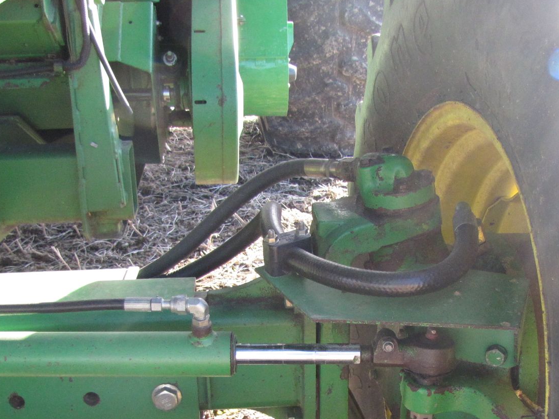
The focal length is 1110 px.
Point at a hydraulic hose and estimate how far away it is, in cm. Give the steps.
Position in the image: (386, 278)
Edge pixels: (285, 265), (474, 261)
Size in pixels = sqrt((474 - 285)^2 + (265 - 261)^2) = 189 px
True size ≈ 26.0 cm
Depth = focal length * true size / size in pixels = 1110 * 26.0 / 189 = 152.7 cm
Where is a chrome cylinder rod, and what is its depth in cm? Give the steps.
Position in the image: (297, 354)
Edge pixels: (235, 354), (361, 354)
Size in pixels = 361 - 235 = 126 px
True size ≈ 17.6 cm
Depth = focal length * true size / size in pixels = 1110 * 17.6 / 126 = 155.0 cm
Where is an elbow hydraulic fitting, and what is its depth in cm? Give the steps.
Position in the image: (176, 308)
Edge pixels: (124, 299), (210, 318)
Size in pixels = sqrt((210 - 124)^2 + (318 - 299)^2) = 88 px
True size ≈ 11.9 cm
Depth = focal length * true size / size in pixels = 1110 * 11.9 / 88 = 150.1 cm
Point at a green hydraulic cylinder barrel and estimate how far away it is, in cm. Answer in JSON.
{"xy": [76, 355], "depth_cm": 148.4}
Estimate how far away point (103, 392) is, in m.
1.684
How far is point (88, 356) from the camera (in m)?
1.486
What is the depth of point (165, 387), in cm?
166.8
